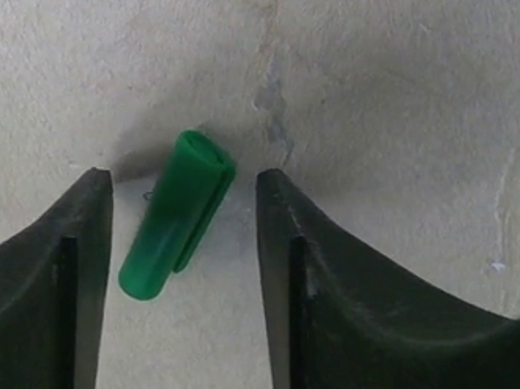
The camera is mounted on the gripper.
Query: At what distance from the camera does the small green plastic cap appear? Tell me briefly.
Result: Somewhere near 146 millimeters.
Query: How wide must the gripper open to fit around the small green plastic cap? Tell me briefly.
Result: Around 14 millimeters, I'd say.
